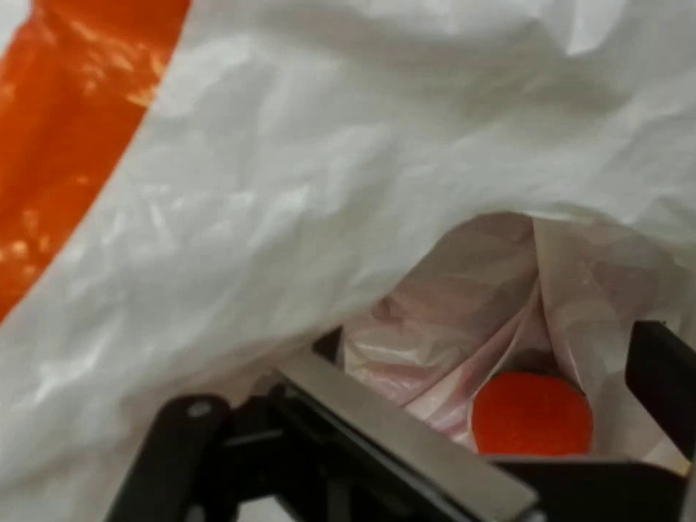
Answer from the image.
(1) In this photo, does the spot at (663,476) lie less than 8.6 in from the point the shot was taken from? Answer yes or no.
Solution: yes
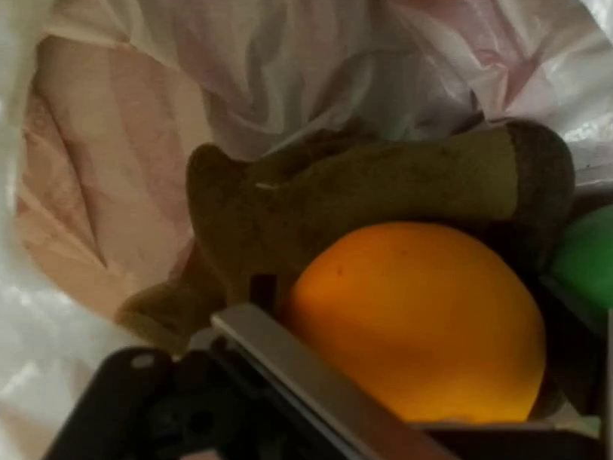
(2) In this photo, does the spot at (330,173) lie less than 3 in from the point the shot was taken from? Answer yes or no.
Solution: no
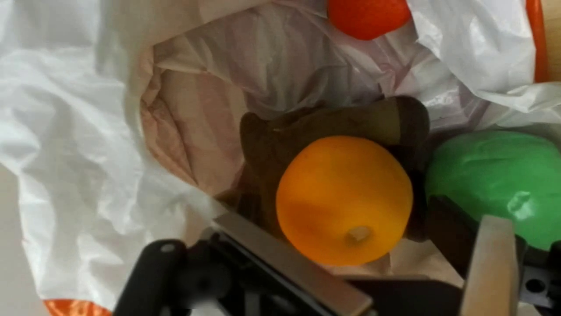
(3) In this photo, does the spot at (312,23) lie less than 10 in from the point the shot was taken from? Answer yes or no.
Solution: yes
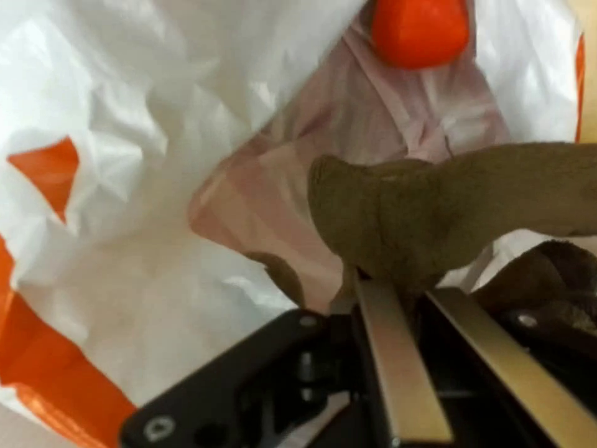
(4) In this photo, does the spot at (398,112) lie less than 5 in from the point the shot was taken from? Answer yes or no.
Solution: no
